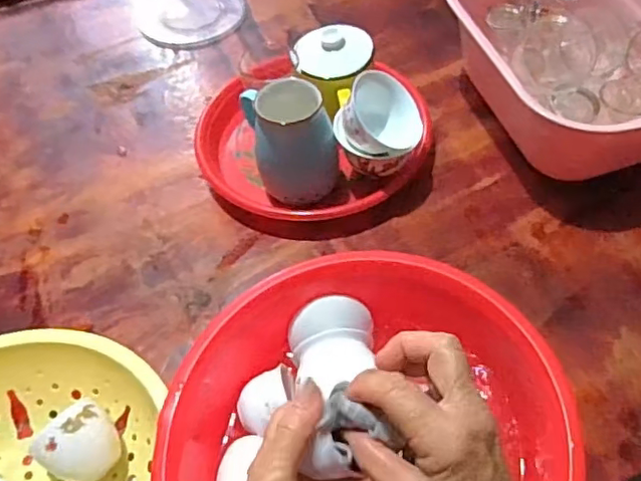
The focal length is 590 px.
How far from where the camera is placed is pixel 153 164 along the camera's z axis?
68.1 centimetres

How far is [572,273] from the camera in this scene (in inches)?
21.12

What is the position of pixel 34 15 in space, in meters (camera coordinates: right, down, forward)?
(-0.395, -0.315, 0.869)

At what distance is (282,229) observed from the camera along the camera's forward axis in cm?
59.8

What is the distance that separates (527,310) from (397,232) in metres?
0.149

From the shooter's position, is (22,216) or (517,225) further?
(22,216)

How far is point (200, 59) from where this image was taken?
2.580 ft

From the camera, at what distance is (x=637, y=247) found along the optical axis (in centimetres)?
54.5

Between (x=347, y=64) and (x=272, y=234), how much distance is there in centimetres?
19.9

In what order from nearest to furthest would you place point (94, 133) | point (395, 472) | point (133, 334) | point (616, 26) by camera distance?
point (395, 472) → point (133, 334) → point (616, 26) → point (94, 133)

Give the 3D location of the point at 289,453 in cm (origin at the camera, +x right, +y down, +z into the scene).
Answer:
(-1.4, 11.0, 30.6)

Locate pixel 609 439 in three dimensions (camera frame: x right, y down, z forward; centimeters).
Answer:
(23.2, 15.9, 44.9)

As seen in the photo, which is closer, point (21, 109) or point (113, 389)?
point (113, 389)

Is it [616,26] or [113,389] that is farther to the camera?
[616,26]

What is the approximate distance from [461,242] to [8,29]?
0.691 m

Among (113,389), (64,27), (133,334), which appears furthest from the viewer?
(64,27)

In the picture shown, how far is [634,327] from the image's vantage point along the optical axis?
1.634 feet

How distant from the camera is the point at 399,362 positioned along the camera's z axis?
0.331 metres

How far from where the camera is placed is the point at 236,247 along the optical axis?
1.975 feet

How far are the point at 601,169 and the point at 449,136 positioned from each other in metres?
0.170

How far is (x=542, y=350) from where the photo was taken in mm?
396

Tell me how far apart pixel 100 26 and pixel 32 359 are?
516mm

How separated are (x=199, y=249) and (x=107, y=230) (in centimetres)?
10.1
